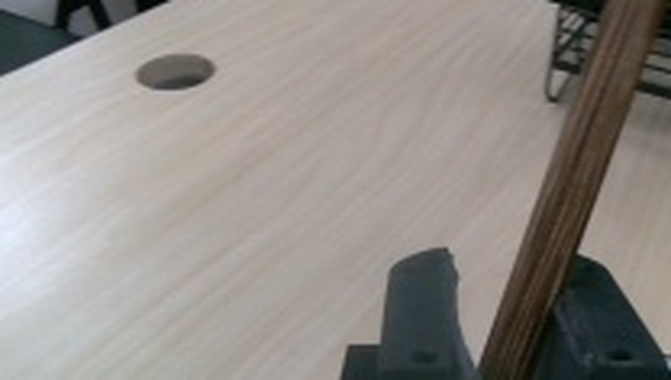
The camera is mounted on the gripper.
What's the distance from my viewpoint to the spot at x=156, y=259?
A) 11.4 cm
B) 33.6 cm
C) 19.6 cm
B
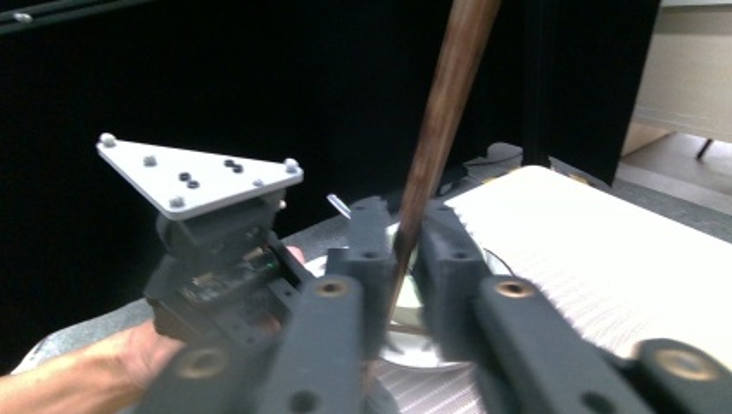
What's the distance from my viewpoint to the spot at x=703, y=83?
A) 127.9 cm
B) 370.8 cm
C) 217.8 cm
A
